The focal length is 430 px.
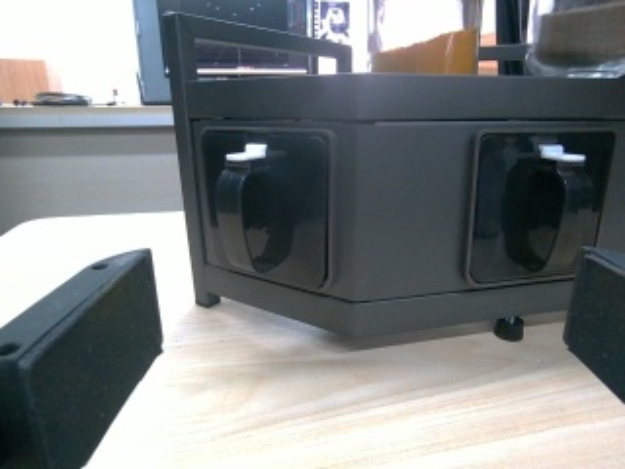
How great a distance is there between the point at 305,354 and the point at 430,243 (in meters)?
0.092

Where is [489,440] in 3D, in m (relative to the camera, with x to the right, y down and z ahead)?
(0.073, 0.085, 0.173)

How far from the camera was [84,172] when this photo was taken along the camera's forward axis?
57.34 inches

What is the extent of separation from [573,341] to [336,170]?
13.1 centimetres

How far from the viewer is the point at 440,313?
0.236 metres

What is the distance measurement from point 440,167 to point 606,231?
0.398ft

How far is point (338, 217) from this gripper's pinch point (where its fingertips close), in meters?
0.099

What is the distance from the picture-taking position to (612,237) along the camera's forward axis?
0.821ft

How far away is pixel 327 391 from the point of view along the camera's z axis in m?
0.205

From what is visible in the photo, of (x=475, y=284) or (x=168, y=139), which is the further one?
(x=168, y=139)

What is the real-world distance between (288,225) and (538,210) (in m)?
0.131

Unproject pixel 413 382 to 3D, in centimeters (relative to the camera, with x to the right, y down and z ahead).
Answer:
(5.1, 7.4, 21.3)

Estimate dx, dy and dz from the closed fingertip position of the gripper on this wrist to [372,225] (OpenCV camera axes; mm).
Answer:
(18, -12, 96)

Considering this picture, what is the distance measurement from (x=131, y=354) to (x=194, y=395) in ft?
0.423

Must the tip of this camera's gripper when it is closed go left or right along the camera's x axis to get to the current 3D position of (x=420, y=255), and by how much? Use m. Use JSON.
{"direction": "right", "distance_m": 0.046}

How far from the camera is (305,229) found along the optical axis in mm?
222

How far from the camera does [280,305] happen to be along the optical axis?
0.822ft

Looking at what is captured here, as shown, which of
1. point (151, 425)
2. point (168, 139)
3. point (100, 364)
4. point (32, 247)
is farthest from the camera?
point (168, 139)

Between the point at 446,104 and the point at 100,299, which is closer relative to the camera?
the point at 100,299

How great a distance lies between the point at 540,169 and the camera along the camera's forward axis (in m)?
0.212

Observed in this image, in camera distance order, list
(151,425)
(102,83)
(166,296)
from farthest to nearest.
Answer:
(102,83), (166,296), (151,425)

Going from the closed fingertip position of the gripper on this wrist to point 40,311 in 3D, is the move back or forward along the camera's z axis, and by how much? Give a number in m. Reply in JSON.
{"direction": "back", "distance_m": 0.045}

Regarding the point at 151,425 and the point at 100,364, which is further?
the point at 151,425

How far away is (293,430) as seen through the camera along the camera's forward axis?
0.180m

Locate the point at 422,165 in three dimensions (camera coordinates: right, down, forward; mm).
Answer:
(54, -34, 207)

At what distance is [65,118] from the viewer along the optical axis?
1370 mm

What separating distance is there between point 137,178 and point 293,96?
1.443 m
